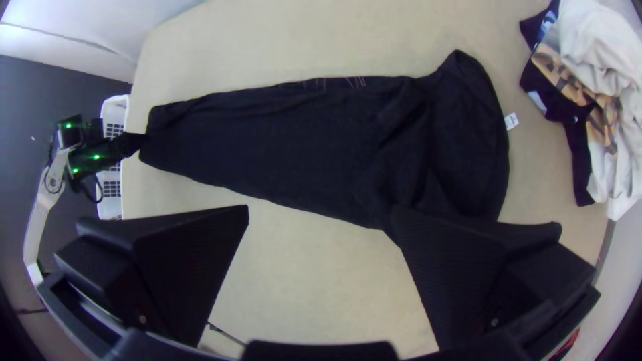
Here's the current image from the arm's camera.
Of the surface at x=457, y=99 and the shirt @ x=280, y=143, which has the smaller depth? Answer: Going with the surface at x=457, y=99.
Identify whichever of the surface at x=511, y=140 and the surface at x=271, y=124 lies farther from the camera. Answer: The surface at x=271, y=124 is deeper.
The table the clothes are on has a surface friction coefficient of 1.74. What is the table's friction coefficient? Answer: The table's friction coefficient is 1.74.
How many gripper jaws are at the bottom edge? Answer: Two
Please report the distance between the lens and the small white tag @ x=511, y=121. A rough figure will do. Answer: I'd estimate 22 cm.
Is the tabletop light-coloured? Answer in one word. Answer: Yes
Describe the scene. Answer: A long black garment is spread across a pale table, with a robot arm gripping its left end. A pile of white, dark and patterned clothes lies at the right, and a white basket is behind the arm at the left. The black jaws of the camera's own gripper show at the bottom.
